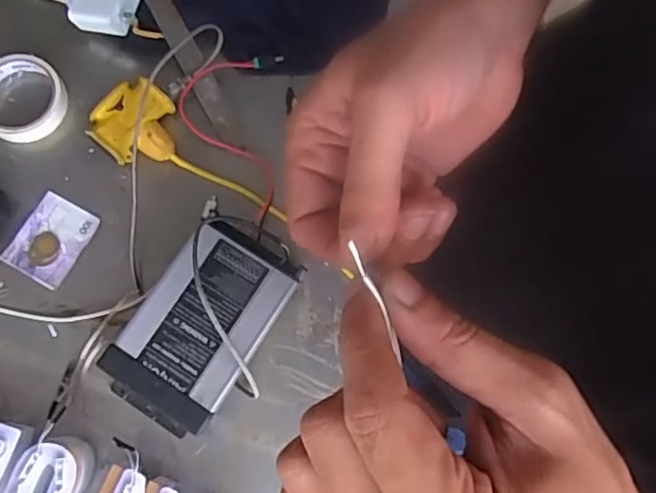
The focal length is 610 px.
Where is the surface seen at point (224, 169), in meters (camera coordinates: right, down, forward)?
(-0.111, -0.083, 0.639)

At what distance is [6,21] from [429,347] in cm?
69.5

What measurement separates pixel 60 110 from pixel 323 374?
398 millimetres

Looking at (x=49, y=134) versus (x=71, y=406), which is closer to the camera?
(x=71, y=406)

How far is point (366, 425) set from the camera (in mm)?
177

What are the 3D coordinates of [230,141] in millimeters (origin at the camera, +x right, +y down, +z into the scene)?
(-105, -113, 644)

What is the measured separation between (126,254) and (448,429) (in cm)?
48.4

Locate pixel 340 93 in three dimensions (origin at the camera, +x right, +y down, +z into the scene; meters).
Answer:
(0.004, -0.057, 0.225)

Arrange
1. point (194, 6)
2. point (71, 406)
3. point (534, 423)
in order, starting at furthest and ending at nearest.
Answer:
point (194, 6) → point (71, 406) → point (534, 423)

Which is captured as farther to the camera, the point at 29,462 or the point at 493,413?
the point at 29,462

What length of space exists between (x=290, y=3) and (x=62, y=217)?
0.334 m

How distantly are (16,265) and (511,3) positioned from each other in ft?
1.800

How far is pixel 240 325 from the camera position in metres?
0.558

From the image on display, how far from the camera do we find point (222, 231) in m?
0.578

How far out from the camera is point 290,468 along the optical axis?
0.661 feet

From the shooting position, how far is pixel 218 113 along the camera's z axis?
0.640 m

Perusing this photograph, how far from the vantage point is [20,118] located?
679mm

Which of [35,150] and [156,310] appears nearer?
[156,310]

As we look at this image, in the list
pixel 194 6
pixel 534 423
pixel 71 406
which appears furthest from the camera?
pixel 194 6

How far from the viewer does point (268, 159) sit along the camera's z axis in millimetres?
634

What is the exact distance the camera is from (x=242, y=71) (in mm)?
661

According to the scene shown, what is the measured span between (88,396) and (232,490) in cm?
16.4

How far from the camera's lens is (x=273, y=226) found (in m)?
0.617
